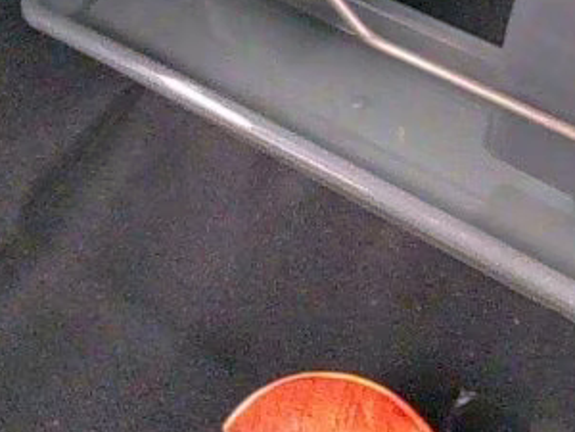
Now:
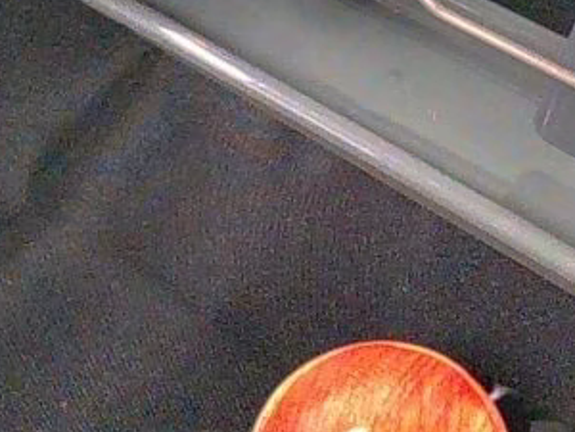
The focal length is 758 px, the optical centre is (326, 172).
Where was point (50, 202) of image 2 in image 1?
[41, 233]
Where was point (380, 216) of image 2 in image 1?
[351, 234]
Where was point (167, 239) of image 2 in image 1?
[151, 263]
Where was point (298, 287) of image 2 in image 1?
[274, 304]
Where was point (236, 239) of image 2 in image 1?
[216, 261]
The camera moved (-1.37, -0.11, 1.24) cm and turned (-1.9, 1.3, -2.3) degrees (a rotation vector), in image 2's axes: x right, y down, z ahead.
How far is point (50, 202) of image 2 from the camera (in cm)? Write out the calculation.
Same point in image 1: (41, 233)
Lens distortion: small
Corrected for the turn = (41, 233) rotated by (1.9, -1.3, 2.3) degrees = (20, 196)
Parallax in x = 20 − 50 = -30 px
Pixels from centre = 20 − 326 = -306 px
Depth = (focal length × move right − pixels from centre × move ahead) / parallax = (758 × (-1.37) − (-306) × 1.24) / (-30) = (-1038.46 − (-379.44)) / (-30) = -659.02 / (-30) = 22.0 cm
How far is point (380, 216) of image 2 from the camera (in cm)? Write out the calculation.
Same point in image 1: (351, 234)
Lens distortion: small
Corrected for the turn = (351, 234) rotated by (1.9, -1.3, 2.3) degrees = (332, 209)
Parallax in x = 332 − 380 = -48 px
Pixels from centre = 332 − 326 = 6 px
Depth = (focal length × move right − pixels from centre × move ahead) / parallax = (758 × (-1.37) − 6 × 1.24) / (-48) = (-1038.46 − 7.44) / (-48) = -1045.9 / (-48) = 21.8 cm
